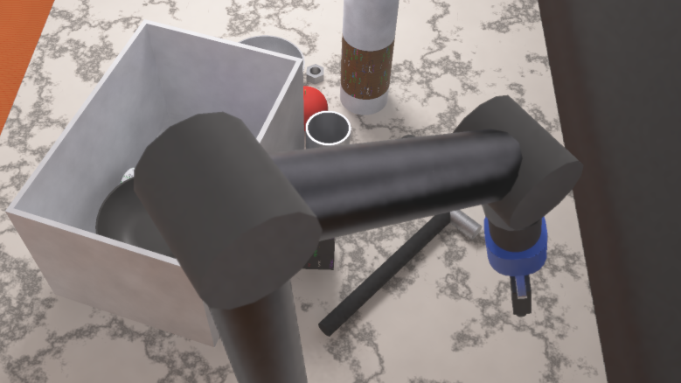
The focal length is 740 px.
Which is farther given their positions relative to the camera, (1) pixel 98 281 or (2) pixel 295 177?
(1) pixel 98 281

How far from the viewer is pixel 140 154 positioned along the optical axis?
4.057 ft

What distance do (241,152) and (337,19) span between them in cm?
115.7

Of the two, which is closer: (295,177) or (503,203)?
(295,177)

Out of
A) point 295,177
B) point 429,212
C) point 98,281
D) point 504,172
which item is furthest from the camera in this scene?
point 98,281

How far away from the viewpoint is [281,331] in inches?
18.33

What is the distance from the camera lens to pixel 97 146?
3.574ft

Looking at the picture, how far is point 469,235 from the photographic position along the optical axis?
3.830 feet

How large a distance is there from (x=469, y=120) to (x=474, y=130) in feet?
0.077

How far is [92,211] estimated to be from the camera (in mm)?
1128

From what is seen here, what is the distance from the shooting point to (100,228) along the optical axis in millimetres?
1078

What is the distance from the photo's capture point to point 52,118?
130.3 centimetres

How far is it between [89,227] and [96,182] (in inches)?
2.91

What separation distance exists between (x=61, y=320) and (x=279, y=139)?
41.4cm

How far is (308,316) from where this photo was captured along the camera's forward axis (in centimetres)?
109.3

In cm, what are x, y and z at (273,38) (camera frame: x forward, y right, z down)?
(136.6, -12.4, -28.4)

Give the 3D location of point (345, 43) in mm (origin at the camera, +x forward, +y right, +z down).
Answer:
(1218, 9, -244)

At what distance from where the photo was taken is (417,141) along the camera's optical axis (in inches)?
18.45

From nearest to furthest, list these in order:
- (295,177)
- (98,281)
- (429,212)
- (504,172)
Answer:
(295,177)
(429,212)
(504,172)
(98,281)

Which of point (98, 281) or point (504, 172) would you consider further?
point (98, 281)

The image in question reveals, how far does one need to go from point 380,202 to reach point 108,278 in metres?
0.662

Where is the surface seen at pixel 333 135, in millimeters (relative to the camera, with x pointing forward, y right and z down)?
(1257, -12, -94)

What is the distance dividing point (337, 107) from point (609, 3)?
1.643ft
